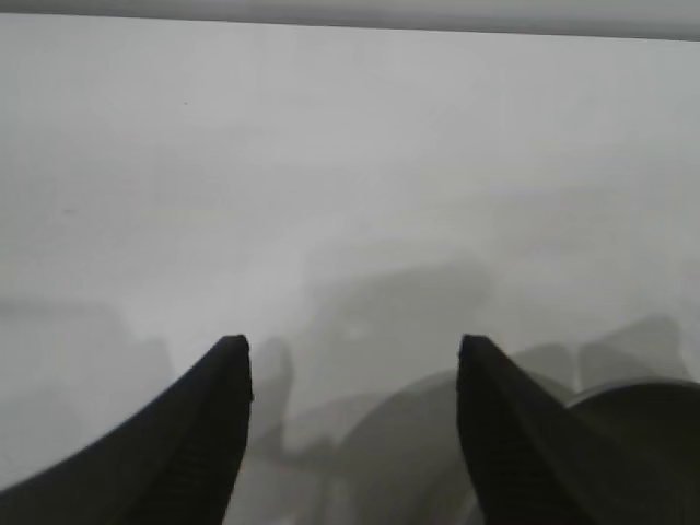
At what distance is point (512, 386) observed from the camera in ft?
0.321

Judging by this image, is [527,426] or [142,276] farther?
[142,276]

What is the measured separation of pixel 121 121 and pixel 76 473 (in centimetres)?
21.0

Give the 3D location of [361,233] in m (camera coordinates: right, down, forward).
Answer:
(0.002, -0.007, 0.284)

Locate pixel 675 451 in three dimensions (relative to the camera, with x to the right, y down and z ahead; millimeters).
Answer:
(139, 89, 249)

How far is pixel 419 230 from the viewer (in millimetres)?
298

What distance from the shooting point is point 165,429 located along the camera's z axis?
83 mm

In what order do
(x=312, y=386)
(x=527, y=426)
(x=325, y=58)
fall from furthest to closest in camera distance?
(x=325, y=58), (x=312, y=386), (x=527, y=426)

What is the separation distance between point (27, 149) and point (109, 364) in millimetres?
95

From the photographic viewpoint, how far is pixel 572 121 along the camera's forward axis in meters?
0.370

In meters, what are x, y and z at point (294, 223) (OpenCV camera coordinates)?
(-0.030, -0.012, 0.271)

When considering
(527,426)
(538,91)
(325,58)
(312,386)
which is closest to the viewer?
(527,426)

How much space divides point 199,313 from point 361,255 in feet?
0.273

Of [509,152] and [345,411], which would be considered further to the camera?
[509,152]

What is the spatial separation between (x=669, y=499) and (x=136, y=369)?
7.98 inches

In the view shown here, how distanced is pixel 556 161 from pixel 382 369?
0.590ft

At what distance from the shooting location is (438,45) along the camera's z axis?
1.118 feet

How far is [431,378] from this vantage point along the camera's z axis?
27.7cm

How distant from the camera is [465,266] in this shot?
30.3cm

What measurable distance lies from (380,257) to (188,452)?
208 mm

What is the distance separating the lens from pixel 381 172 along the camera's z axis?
29.9 cm

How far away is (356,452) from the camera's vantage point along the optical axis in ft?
0.826
